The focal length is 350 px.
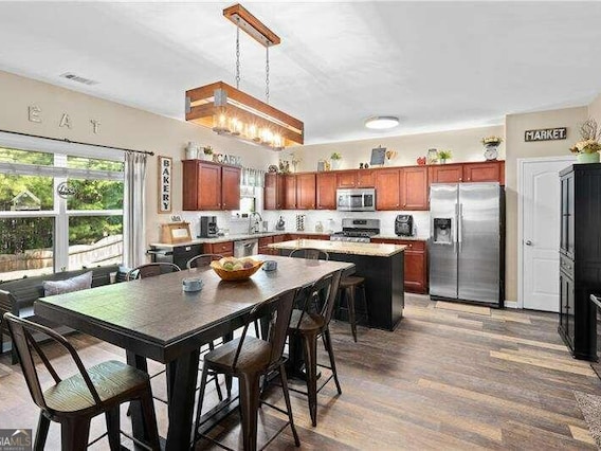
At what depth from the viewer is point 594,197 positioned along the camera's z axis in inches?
129

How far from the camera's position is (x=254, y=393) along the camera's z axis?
188 cm

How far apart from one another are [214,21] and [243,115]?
762 millimetres

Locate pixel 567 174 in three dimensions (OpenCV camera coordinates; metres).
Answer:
(2.76, -0.53, 3.56)

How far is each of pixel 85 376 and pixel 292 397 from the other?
1627 mm

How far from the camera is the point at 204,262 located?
3.62 m

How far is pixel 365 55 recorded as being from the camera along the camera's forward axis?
3.20 metres

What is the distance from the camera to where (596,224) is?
326 centimetres

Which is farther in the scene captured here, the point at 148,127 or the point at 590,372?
the point at 148,127

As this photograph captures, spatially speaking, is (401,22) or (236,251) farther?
(236,251)

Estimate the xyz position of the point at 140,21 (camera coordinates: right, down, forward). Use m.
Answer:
(-1.21, -1.54, 2.65)

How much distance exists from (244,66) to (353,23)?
1.22 meters

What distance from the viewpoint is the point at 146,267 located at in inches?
121

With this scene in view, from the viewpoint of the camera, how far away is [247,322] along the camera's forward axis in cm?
187

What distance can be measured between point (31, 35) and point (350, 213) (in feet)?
17.8

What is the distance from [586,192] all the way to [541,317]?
214 centimetres

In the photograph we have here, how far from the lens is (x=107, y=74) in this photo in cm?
368

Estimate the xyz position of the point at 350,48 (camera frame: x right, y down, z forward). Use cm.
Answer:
(44, -156, 306)

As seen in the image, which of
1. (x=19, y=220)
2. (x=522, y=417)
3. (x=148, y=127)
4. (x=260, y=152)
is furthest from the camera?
(x=260, y=152)

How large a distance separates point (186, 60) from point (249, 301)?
8.18 ft

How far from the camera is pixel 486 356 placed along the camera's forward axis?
3.41m

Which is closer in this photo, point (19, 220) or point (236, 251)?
point (19, 220)

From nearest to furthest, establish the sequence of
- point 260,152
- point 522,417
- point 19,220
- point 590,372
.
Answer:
point 522,417 → point 590,372 → point 19,220 → point 260,152
